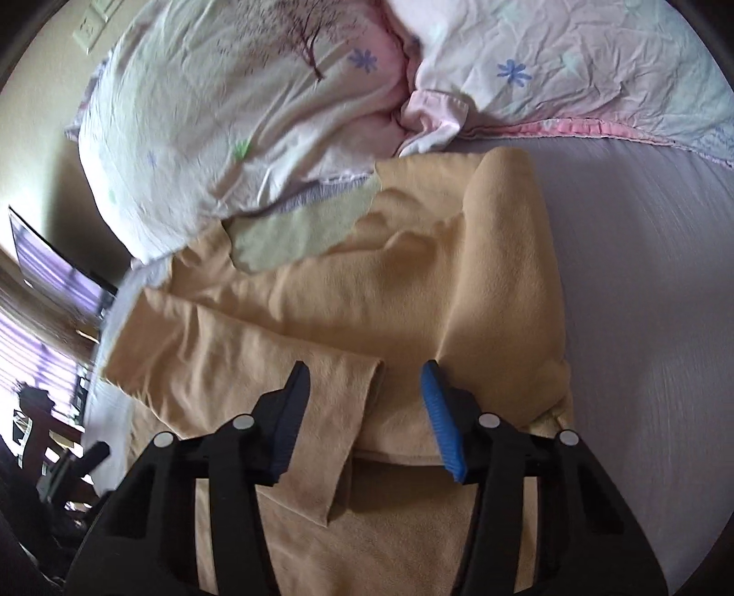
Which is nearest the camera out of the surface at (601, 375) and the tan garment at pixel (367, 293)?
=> Closer: the surface at (601, 375)
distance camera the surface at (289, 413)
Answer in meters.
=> It's about 0.086 m away.
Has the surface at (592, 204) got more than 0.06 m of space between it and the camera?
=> Yes
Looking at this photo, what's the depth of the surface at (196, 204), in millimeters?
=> Looks like 249 mm.
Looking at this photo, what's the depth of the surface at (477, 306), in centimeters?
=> Its depth is about 11.1 cm.
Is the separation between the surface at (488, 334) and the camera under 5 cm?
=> No
